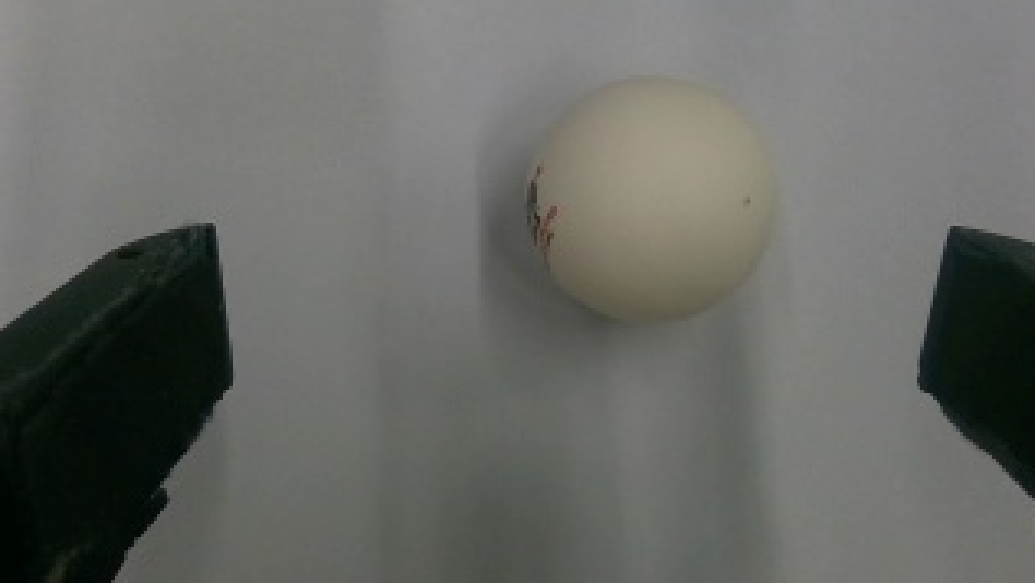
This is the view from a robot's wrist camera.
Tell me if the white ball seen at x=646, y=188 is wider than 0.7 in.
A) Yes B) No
A)
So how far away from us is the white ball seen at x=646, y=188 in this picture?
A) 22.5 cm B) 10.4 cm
B)
